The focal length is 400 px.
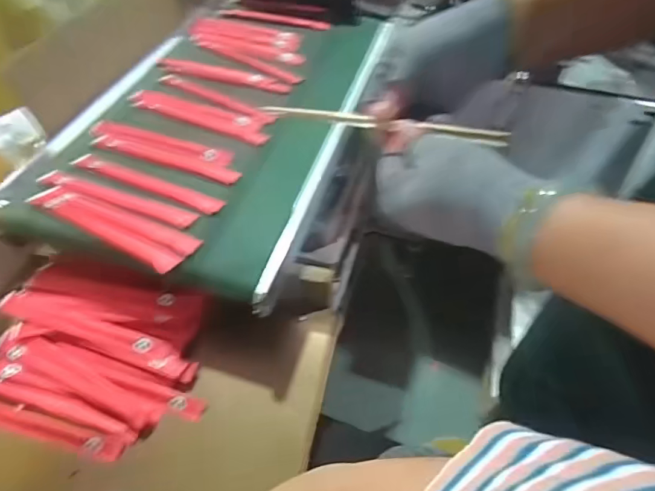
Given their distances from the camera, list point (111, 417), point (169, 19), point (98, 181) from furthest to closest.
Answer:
point (169, 19) > point (98, 181) > point (111, 417)

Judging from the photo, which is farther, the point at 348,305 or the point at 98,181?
the point at 348,305

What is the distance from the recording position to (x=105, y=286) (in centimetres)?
56.1

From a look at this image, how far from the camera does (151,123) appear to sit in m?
0.63

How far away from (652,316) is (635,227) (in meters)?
0.04

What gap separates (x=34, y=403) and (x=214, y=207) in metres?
0.32

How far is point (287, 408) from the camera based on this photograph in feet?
1.67

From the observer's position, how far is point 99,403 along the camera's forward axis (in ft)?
1.60

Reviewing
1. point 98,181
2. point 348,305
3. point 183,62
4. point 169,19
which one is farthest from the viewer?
point 348,305

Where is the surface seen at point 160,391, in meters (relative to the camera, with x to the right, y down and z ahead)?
(-0.206, 0.180, 0.499)

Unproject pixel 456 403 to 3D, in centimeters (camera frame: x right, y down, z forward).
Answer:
(32.5, 39.7, 101.4)

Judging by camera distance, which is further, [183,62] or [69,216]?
[183,62]

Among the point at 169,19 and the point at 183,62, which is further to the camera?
the point at 169,19

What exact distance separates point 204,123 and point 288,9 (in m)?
0.45

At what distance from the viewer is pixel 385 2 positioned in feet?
2.81

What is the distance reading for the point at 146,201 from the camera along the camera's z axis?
544 mm

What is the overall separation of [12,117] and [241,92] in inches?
22.37

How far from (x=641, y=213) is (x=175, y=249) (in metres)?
0.46

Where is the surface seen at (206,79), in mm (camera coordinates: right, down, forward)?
(-215, -295, 715)

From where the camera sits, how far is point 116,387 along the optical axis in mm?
498

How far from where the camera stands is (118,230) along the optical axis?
50.9cm

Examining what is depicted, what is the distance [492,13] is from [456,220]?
17.9 cm

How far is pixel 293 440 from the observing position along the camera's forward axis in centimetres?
48.7
